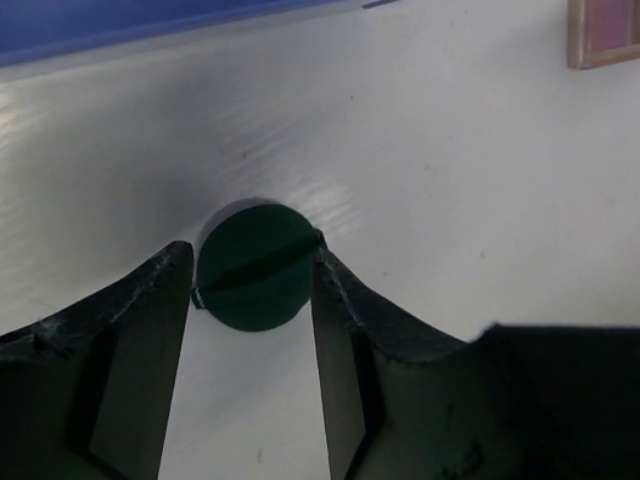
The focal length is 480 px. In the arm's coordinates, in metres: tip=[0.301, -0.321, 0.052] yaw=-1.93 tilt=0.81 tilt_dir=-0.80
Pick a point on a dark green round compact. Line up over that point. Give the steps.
Dark green round compact: at (256, 259)
Spot straight below the gripper: (213, 233)
Offset right in the picture ≈ 0.016 m
Offset up in the picture ≈ -0.012 m
Picture right, in the arm's axes = (cos(yaw), sin(yaw)) = (cos(-1.93), sin(-1.93)) = (-0.352, -0.936)
Picture up, in the arm's axes = (-sin(yaw), cos(yaw)) = (0.936, -0.352)
Move = offset right * picture right + offset up * picture up = 0.016 * (-0.352, -0.936) + (-0.012) * (0.936, -0.352) = (-0.017, -0.011) m
Goal = tip + move = (0.301, -0.321) + (-0.017, -0.011) = (0.284, -0.332) m
Distance to move = sqrt((-0.017)^2 + (-0.011)^2) = 0.02025 m
Lined up already (within 0.02 m)? 0.02025 >= 0.02, so no
